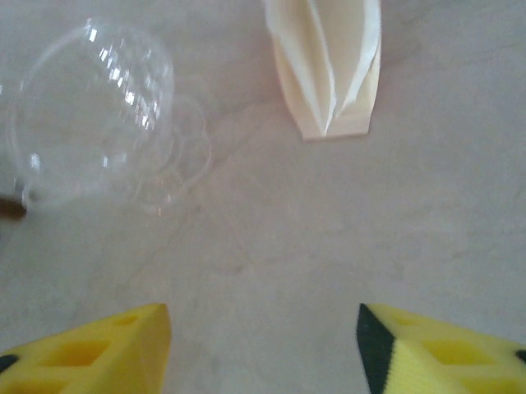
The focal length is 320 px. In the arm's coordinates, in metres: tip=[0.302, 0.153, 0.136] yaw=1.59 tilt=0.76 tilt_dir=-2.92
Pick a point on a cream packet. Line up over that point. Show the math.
Cream packet: at (329, 66)
Spot straight below the gripper: (300, 303)
Gap right in the picture ≈ 0.028 m
Gap up in the picture ≈ 0.132 m
Picture right, in the arm's axes = (cos(yaw), sin(yaw)) = (cos(1.59), sin(1.59)) = (-0.019, 1.000)
Picture up, in the arm's axes = (-sin(yaw), cos(yaw)) = (-1.000, -0.019)
Move = gap right × picture right + gap up × picture up = 0.028 × (-0.019, 1.000) + 0.132 × (-1.000, -0.019) = (-0.133, 0.025) m
New position = tip + move = (0.302, 0.153) + (-0.133, 0.025) = (0.169, 0.178) m
Length of the move = √((-0.133)² + 0.025²) = 0.135 m
Lined up already (within 0.02 m)? 0.135 ≥ 0.02, so no
